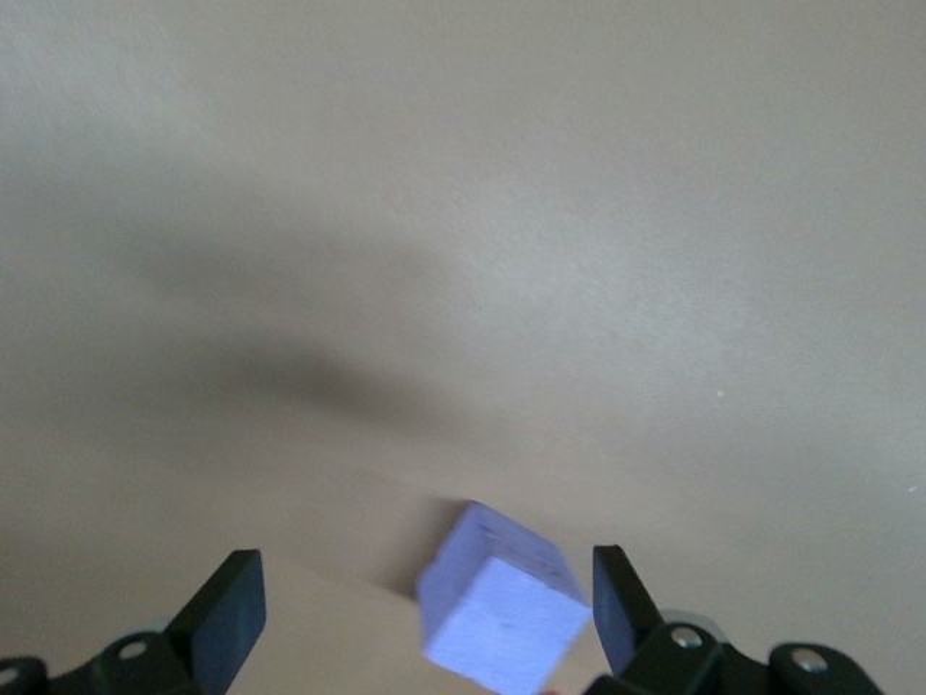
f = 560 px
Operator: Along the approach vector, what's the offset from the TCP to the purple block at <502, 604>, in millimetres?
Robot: 78
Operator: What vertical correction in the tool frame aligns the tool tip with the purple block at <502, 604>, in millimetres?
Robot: down 63
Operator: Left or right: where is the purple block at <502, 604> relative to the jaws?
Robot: right
